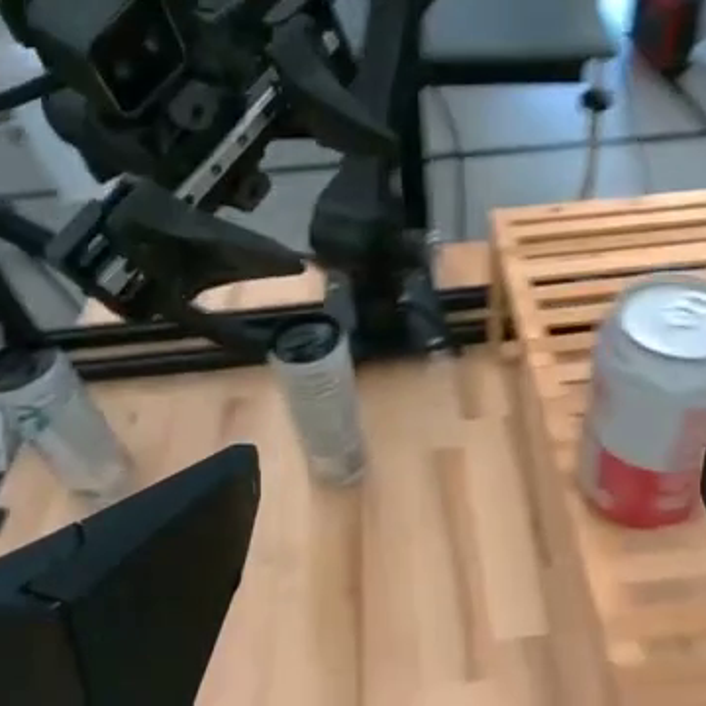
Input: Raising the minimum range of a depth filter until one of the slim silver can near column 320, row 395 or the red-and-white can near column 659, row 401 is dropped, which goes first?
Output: the red-and-white can
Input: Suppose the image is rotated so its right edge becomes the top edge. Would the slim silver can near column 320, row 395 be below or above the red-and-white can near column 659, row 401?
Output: below
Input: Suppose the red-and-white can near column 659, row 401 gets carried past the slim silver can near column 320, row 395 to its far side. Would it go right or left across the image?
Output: left
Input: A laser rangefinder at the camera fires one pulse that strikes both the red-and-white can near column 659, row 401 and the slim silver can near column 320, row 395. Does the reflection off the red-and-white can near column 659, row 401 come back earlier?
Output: yes
